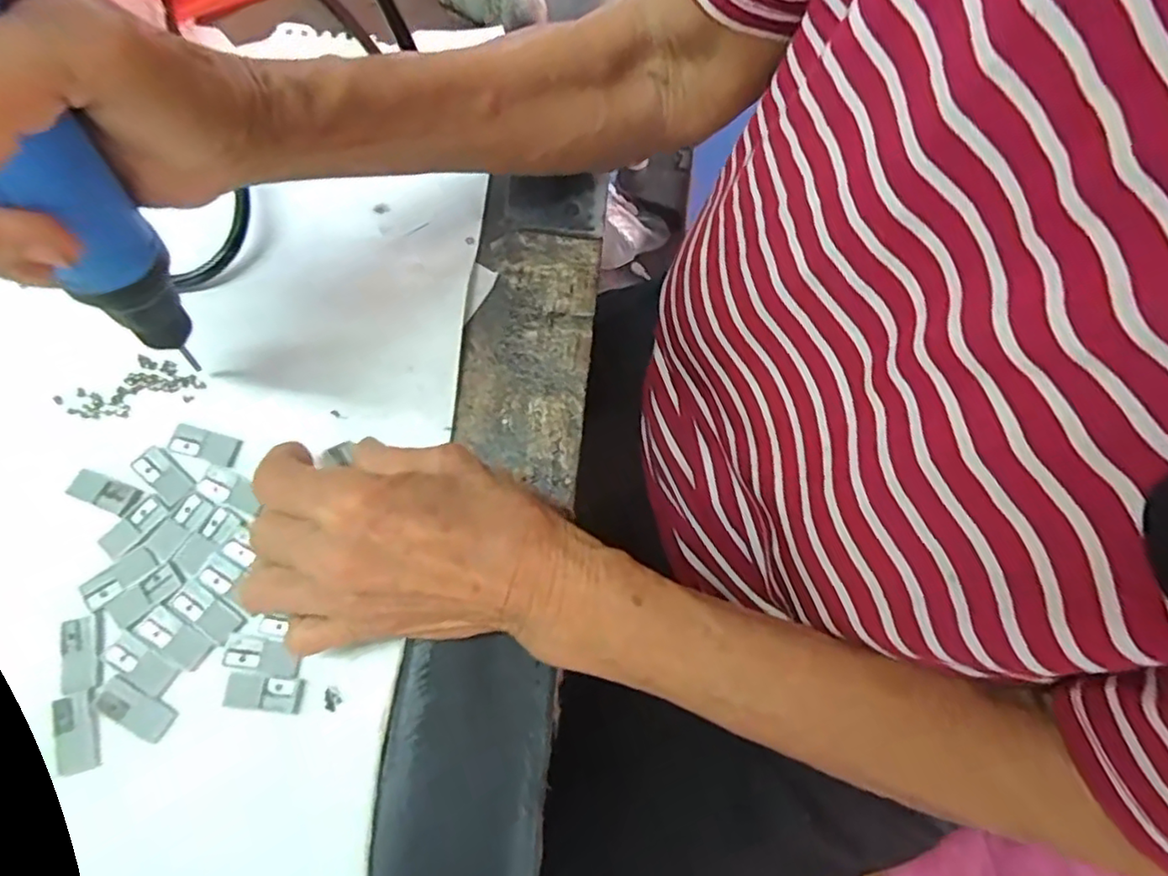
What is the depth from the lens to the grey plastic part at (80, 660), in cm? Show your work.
Opposite edges: (79, 618), (80, 692)
Physical span across the view ≈ 2.9 cm
Span in the image = √((80 - 79)² + (692 - 618)²) = 74 px
Focal length ≈ 630 px
Distance from the camera = focal length × physical span / span in the image = 630 × 2.9 / 74 = 24.7 cm
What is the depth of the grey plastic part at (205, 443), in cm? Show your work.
Opposite edges: (172, 436), (238, 455)
Physical span across the view ≈ 3.0 cm
Span in the image = √((238 - 172)² + (455 - 436)²) = 69 px
Distance from the camera = focal length × physical span / span in the image = 630 × 3.0 / 69 = 27.4 cm
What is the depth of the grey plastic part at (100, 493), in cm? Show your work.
Opposite edges: (73, 480), (135, 505)
Physical span across the view ≈ 2.8 cm
Span in the image = √((135 - 73)² + (505 - 480)²) = 67 px
Distance from the camera = focal length × physical span / span in the image = 630 × 2.8 / 67 = 26.3 cm
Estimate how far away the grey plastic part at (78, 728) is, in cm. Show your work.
Opposite edges: (72, 694), (79, 773)
Physical span across the view ≈ 3.0 cm
Span in the image = √((79 - 72)² + (773 - 694)²) = 79 px
Distance from the camera = focal length × physical span / span in the image = 630 × 3.0 / 79 = 23.9 cm
